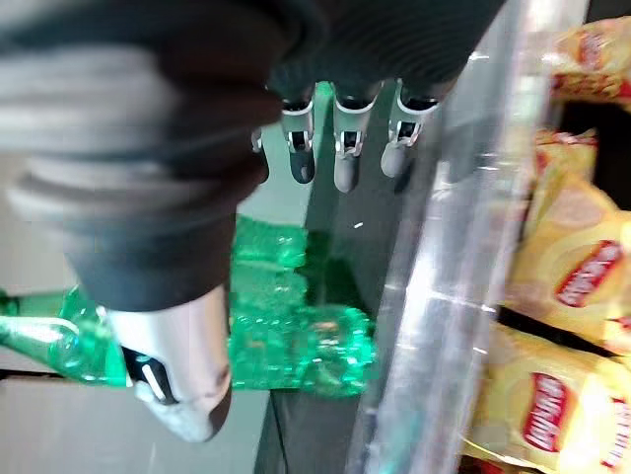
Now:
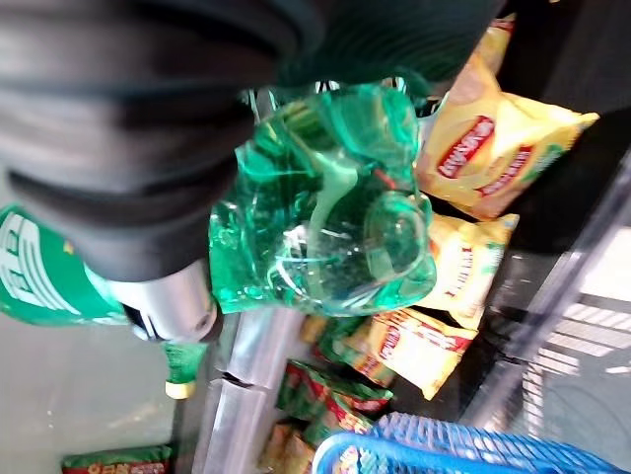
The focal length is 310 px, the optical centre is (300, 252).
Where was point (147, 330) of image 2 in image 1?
on the gripper
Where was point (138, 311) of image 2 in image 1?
on the gripper
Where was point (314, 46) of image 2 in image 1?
on the gripper
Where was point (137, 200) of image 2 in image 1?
on the gripper
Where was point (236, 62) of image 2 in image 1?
on the gripper
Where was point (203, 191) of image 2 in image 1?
on the gripper
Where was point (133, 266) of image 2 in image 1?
on the gripper
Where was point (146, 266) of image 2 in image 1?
on the gripper
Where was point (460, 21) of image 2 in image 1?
on the gripper
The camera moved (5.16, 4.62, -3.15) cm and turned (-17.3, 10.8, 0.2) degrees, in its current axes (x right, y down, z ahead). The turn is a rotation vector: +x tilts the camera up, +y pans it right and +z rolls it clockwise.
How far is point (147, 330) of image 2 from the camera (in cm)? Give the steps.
Match in image 1: it moves with the camera, so can't triangulate
Depth by eye ≈ 9.2 cm
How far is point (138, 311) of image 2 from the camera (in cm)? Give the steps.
Match in image 1: it moves with the camera, so can't triangulate
Depth by eye ≈ 8.7 cm
